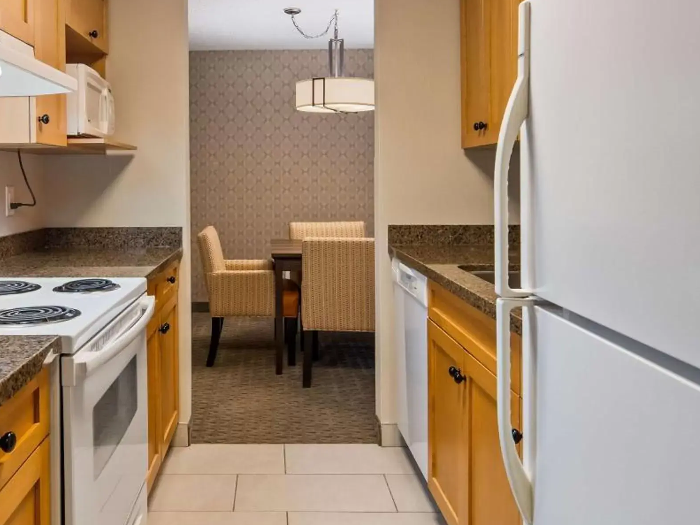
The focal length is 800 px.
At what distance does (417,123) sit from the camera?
3.45m

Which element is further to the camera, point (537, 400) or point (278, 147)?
point (278, 147)

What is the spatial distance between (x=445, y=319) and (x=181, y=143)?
1.55 m

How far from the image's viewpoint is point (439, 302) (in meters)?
2.57

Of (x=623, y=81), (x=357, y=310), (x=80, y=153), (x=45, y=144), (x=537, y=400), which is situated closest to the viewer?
(x=623, y=81)

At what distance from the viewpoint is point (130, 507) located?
1951mm

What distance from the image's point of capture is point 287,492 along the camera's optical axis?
2885mm

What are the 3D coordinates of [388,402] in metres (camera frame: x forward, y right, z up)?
(3.52, 0.16, -0.61)

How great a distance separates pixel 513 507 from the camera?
5.54 feet

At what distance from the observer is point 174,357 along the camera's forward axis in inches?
125

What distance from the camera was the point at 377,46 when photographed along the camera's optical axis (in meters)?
3.44

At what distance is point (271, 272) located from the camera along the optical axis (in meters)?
5.07

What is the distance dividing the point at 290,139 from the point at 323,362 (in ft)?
8.86

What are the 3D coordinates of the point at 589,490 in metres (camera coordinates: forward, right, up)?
(1.02, 0.29, -0.28)

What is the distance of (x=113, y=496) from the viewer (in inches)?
68.0

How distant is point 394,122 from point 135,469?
1.94 meters

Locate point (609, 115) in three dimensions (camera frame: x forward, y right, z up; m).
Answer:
(0.94, 0.29, 0.16)

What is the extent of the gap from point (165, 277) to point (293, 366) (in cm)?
223

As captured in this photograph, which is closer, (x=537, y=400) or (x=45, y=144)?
(x=537, y=400)

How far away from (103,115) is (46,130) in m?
0.47

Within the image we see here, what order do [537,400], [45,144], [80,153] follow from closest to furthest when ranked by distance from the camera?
[537,400], [45,144], [80,153]

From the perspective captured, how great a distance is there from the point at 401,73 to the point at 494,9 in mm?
587

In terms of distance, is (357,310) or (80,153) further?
(357,310)
